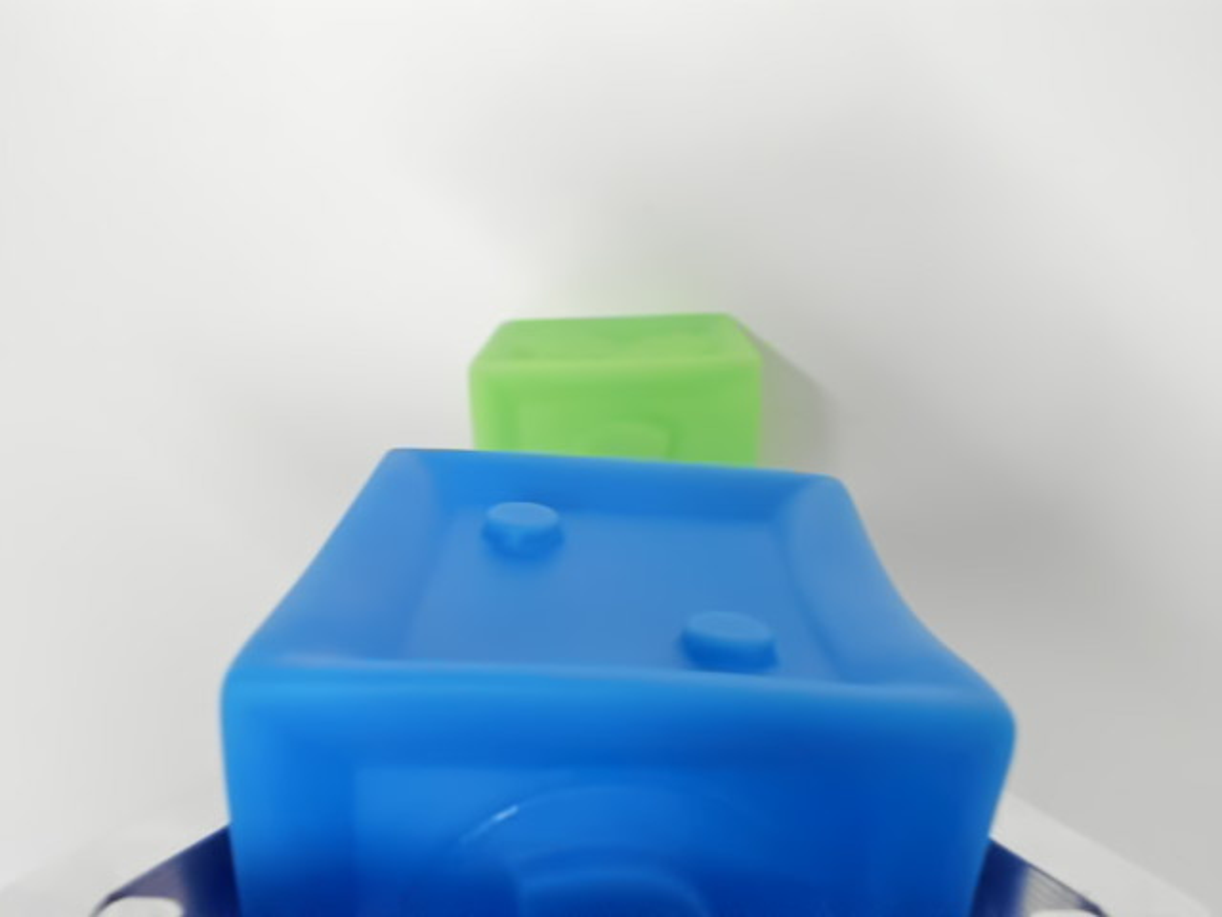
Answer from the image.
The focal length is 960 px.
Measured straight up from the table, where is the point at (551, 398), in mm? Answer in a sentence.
Relative to the table, the height of the point at (551, 398) is 49 mm.
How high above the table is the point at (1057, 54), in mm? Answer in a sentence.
Measured up from the table, the point at (1057, 54) is at 0 mm.
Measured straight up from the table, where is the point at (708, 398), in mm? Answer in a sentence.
The point at (708, 398) is 49 mm above the table.
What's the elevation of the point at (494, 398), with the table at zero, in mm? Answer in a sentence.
Measured up from the table, the point at (494, 398) is at 50 mm.
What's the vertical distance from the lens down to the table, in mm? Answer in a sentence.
The camera is 226 mm above the table.
